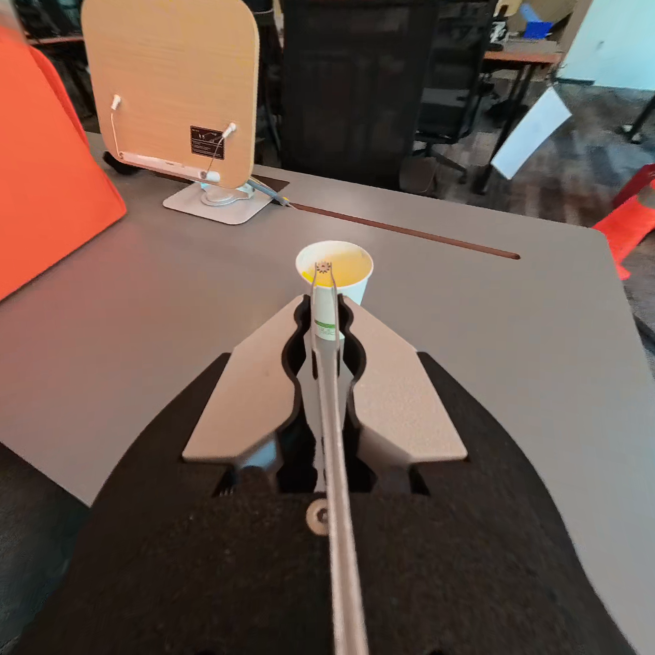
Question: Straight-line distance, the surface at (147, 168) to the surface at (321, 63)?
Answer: 68 centimeters

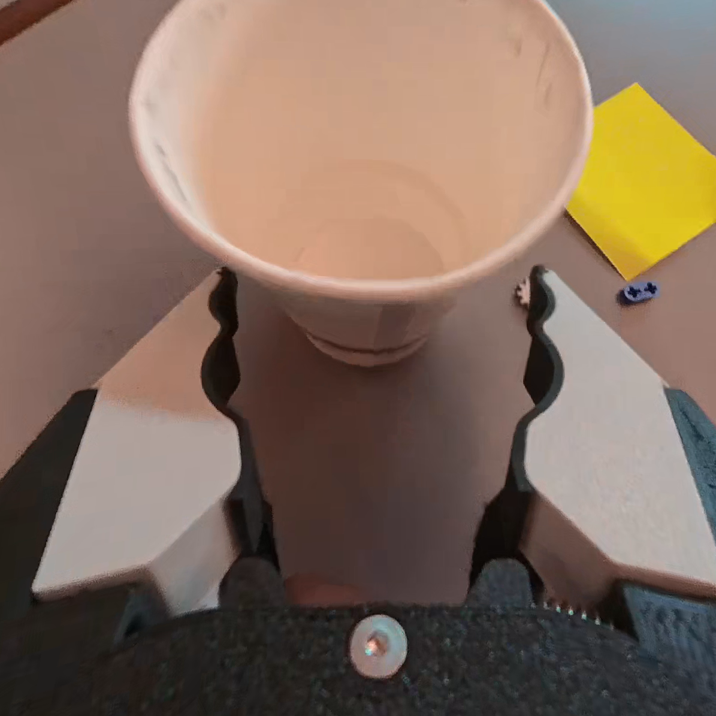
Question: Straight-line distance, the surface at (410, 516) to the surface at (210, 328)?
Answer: 11 centimeters

